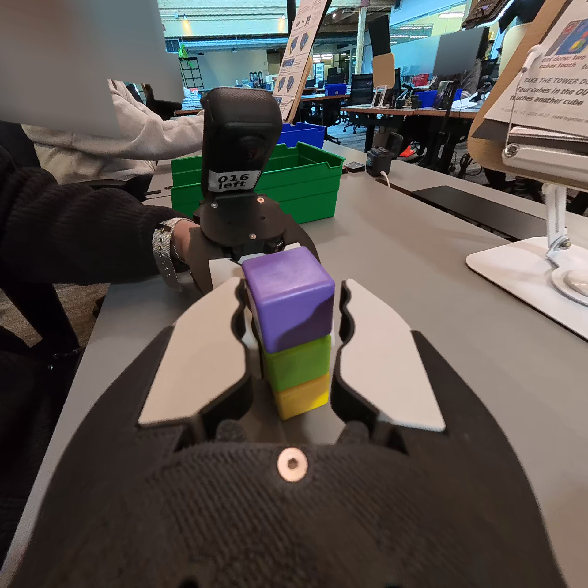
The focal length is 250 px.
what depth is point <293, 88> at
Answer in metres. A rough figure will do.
Roughly 0.98 m.

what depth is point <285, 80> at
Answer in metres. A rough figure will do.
Roughly 1.07 m.

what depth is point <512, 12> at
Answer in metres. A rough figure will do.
Roughly 1.32 m.

